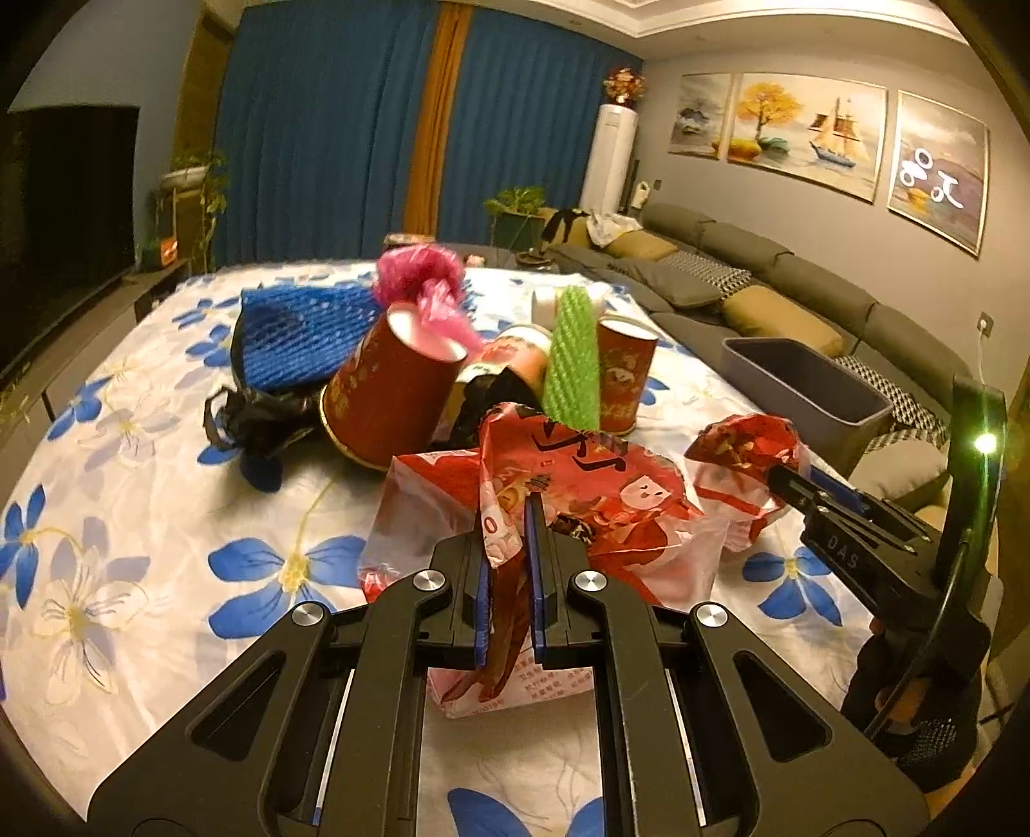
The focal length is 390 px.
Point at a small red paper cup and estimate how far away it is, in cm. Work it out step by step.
Location: (380, 408)
Edges: (351, 356), (436, 424)
Apparent size = √((436 - 351)² + (424 - 356)²) = 109 px
True size ≈ 6.3 cm
Distance = focal length × true size / apparent size = 390 × 6.3 / 109 = 22.5 cm
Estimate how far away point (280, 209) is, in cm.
247.0
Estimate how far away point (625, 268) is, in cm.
210.4
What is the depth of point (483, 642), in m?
0.06
